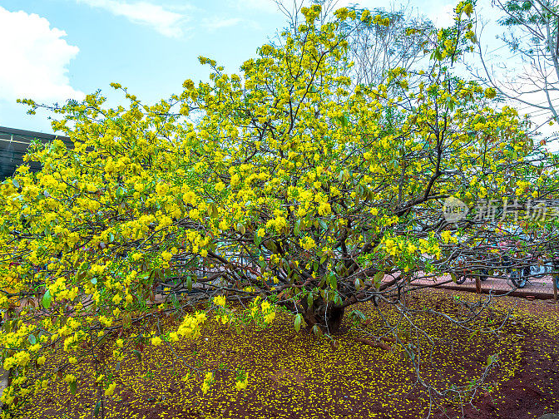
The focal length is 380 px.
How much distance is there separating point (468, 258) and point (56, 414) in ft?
12.7

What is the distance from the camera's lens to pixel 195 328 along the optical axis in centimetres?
204

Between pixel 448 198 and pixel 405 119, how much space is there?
86cm

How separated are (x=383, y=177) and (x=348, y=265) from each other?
3.15ft

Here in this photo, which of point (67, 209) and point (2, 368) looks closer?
point (67, 209)

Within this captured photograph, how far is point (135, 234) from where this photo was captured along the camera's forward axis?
2.46m

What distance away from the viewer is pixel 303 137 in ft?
10.7

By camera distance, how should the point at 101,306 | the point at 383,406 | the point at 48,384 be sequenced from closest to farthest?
the point at 101,306 → the point at 383,406 → the point at 48,384

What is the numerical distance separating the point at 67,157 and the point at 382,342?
347cm

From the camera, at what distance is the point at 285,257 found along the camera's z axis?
320cm

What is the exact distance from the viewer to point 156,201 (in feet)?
7.34

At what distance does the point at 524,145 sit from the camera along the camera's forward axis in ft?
11.0

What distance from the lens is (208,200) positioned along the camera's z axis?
257 centimetres

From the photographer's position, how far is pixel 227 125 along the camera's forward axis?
3.82 m

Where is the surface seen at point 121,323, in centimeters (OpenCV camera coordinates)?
(-118, 86, 286)

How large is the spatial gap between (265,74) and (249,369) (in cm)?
291

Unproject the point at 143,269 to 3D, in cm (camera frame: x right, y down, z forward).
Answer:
(-81, 36, 227)

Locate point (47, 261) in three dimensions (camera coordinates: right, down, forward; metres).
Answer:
(-1.70, 0.38, 2.83)

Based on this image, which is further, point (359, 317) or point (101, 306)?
point (359, 317)

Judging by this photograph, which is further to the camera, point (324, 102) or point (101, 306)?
point (324, 102)

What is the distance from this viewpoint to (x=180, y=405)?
3001mm

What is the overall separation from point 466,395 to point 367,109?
2540 mm

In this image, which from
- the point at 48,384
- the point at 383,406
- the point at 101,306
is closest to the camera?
the point at 101,306
